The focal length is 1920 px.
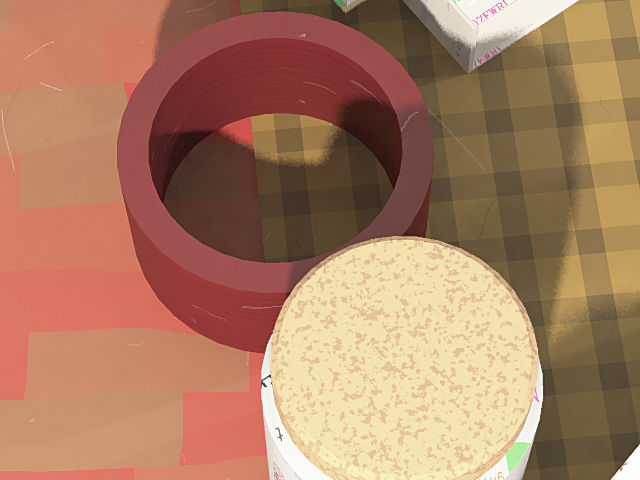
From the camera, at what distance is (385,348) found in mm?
486

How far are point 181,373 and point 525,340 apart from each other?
0.483 ft

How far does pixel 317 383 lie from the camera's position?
0.482 m

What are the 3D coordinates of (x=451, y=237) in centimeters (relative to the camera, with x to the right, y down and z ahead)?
(4.2, -0.1, 61.4)

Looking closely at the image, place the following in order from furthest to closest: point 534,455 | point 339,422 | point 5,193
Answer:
1. point 5,193
2. point 534,455
3. point 339,422

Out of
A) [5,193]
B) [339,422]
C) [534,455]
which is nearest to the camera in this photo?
[339,422]

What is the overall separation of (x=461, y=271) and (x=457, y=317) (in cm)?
1.3

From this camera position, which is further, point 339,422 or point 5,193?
point 5,193

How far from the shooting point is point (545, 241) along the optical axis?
613 mm

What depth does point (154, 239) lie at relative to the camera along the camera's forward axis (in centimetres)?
56.1

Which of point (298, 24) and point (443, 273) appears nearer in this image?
point (443, 273)

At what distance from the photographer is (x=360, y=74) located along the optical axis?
1.936ft

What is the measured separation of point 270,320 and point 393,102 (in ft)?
0.248

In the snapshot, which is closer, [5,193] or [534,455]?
[534,455]

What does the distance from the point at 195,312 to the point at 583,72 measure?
157mm

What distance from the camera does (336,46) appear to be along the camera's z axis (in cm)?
58.8

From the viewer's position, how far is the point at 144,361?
599 mm

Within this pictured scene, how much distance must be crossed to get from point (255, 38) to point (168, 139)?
0.142 ft

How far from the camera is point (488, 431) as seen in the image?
476mm

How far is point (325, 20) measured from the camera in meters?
0.592

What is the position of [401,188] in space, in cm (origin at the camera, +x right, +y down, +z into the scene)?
(2.4, -1.5, 56.8)

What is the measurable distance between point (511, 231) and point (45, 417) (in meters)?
0.158

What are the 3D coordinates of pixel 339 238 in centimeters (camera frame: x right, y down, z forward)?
(0.6, 0.0, 61.4)
